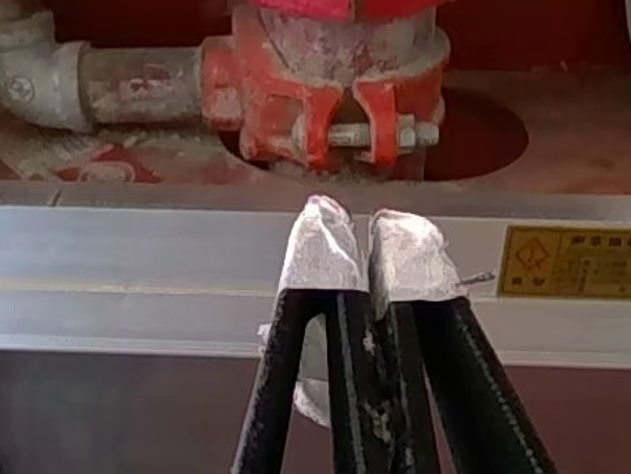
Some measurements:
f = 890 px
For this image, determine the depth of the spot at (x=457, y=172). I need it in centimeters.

39.2

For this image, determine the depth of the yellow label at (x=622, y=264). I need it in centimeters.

35.1

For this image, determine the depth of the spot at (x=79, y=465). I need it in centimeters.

43.1

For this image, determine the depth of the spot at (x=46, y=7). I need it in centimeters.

39.8

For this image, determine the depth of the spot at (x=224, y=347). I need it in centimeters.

38.4

